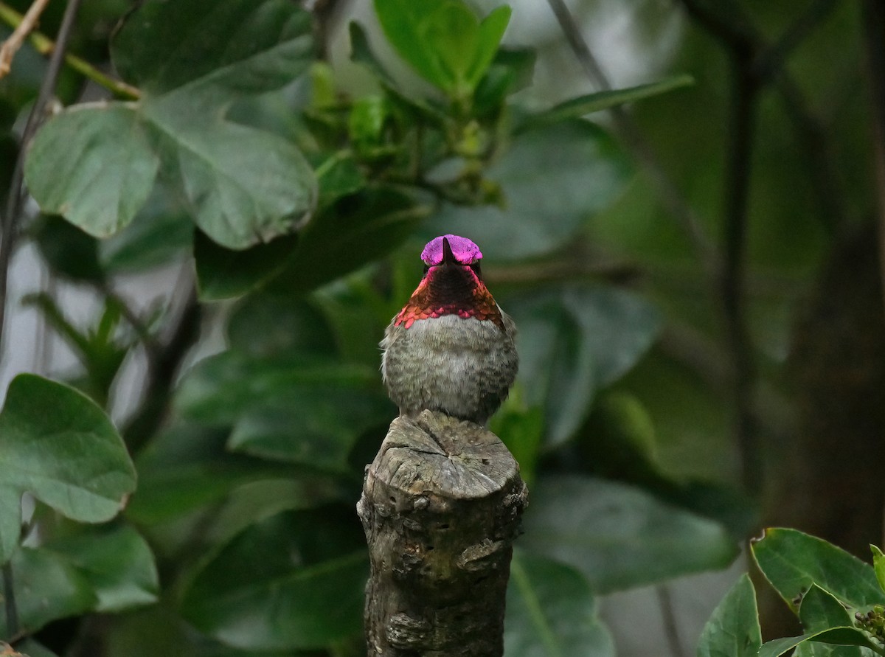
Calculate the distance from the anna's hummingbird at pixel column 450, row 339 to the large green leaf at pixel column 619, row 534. 0.221 metres.
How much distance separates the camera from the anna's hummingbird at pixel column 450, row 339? 0.436 metres.
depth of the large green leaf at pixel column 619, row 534 0.628 metres.
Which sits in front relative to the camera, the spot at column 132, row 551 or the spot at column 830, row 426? The spot at column 132, row 551.
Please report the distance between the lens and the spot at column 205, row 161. 0.509 metres.
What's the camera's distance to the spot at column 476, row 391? 0.439 metres.
